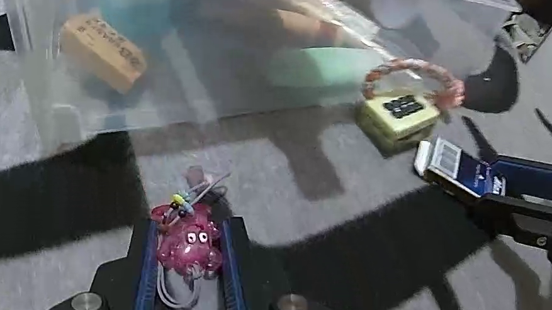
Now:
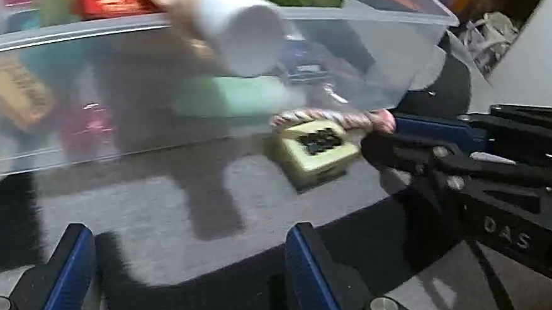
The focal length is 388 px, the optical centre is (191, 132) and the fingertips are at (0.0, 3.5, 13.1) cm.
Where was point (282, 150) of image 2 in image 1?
[368, 118]
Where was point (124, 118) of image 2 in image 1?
[219, 82]
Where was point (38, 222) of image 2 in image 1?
[137, 181]
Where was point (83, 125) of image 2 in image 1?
[176, 87]
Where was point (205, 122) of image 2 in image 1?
[296, 91]
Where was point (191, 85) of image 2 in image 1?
[282, 55]
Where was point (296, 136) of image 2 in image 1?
[381, 103]
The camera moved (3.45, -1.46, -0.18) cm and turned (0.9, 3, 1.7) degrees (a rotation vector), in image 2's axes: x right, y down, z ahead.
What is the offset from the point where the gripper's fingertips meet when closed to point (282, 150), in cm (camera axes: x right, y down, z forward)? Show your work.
Same point in image 1: (368, 118)
Lens distortion: too large to triangulate
Depth ≈ 17.5 cm
Right of the camera = (x - centre x) * depth / focal length = (282 - 191) * 17.5 / 388 = 4.1 cm
Down from the camera = (y - centre y) * depth / focal length = (150 - 132) * 17.5 / 388 = 0.8 cm
From the fingertips = (right, down, depth) - fingertips = (4.1, 0.8, 17.5) - (0.0, 3.5, 13.1) = (4.1, -2.7, 4.4) cm
Between the fingers? no
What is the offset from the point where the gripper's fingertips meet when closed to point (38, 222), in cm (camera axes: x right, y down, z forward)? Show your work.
Same point in image 1: (137, 181)
Lens distortion: too large to triangulate
Depth ≈ 14.5 cm
Right of the camera ≈ -6.2 cm
Down from the camera ≈ 3.6 cm
From the fingertips = (right, down, depth) - fingertips = (-6.2, 3.6, 14.5) - (0.0, 3.5, 13.1) = (-6.2, 0.1, 1.4) cm
Between the fingers? no
